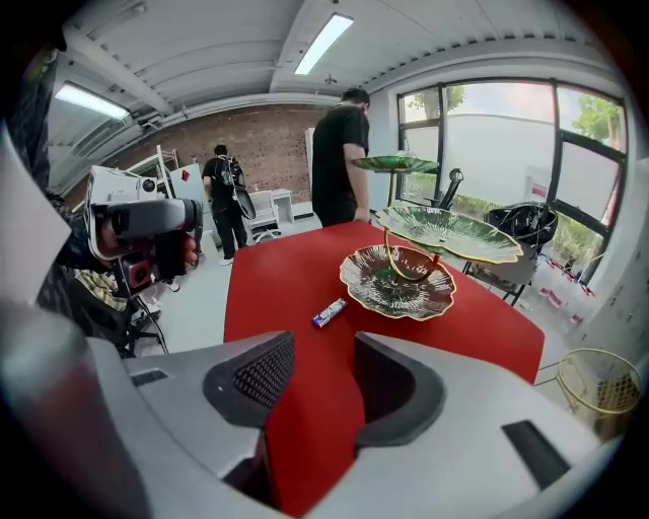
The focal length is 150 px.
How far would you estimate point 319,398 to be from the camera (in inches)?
6.76

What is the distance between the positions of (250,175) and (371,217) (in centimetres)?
272.0

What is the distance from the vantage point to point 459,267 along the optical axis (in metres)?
1.581

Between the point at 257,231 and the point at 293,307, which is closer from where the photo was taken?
the point at 293,307

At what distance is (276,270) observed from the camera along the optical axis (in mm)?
451

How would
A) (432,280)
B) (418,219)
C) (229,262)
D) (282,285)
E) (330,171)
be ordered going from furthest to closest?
(229,262)
(330,171)
(282,285)
(432,280)
(418,219)

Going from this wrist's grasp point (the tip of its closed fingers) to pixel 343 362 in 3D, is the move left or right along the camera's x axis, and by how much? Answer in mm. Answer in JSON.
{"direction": "right", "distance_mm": 38}

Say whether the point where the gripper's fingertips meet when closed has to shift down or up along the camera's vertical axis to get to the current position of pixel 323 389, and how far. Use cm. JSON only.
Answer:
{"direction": "down", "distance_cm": 13.8}

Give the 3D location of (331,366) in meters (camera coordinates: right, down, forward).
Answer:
(0.011, 0.170, 0.213)

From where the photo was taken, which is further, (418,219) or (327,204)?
(327,204)

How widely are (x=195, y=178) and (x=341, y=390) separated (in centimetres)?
313.2

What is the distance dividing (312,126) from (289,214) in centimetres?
208.4

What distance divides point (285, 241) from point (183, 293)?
2.009 m

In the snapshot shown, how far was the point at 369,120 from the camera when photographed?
2562mm

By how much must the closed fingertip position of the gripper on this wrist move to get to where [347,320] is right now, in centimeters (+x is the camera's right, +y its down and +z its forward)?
(5.2, 6.9, 17.9)

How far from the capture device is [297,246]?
1.858 ft

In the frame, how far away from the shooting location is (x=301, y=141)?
111.88 inches

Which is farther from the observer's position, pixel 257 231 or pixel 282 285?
pixel 257 231

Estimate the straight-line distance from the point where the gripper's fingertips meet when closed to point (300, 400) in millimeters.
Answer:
164

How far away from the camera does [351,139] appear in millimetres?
600

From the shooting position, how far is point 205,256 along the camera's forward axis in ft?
7.637

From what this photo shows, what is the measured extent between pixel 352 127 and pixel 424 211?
24.76 inches

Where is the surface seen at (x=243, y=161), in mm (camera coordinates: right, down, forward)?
(-1609, -1947, 2587)

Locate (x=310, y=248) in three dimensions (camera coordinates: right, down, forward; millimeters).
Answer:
(-47, -34, 546)

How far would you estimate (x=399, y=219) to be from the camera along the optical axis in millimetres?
223

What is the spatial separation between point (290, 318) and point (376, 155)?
141.92 inches

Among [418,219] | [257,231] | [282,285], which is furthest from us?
[257,231]
